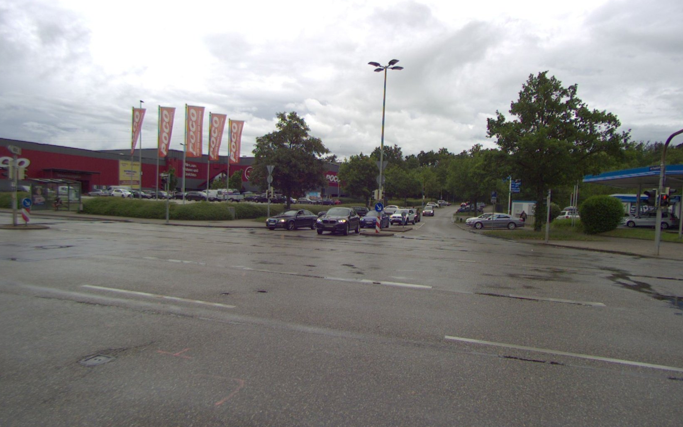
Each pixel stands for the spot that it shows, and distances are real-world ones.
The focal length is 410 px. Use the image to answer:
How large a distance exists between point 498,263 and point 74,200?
4099 cm

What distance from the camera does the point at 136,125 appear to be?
34881 millimetres

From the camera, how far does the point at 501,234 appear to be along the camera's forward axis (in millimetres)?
29720

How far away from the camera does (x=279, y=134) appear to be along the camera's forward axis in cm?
3567

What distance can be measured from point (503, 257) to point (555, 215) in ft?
92.8

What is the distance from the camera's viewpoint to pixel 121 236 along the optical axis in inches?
565

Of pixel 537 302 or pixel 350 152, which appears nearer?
pixel 537 302

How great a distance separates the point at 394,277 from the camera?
28.2ft

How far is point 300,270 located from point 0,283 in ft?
17.1

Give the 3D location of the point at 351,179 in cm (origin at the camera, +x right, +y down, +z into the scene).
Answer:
(135, -455, 5694)

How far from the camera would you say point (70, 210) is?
32.7m

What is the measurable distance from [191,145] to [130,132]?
20.8ft

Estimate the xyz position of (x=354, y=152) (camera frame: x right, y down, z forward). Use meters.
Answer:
(1.83, -8.31, 57.80)

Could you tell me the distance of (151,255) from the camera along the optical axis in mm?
9918

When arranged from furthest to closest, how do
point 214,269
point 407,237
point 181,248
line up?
point 407,237 > point 181,248 > point 214,269

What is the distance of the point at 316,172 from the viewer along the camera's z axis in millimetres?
36255

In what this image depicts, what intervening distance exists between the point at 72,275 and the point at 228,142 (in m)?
33.7

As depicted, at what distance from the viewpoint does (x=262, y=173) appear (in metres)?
35.9

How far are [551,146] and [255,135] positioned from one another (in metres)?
24.2

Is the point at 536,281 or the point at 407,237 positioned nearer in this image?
the point at 536,281

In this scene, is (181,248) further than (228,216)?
No

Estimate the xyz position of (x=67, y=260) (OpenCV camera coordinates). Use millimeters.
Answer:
(-5903, 968, 8581)

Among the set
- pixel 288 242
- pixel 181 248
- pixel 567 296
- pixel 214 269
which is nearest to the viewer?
pixel 567 296
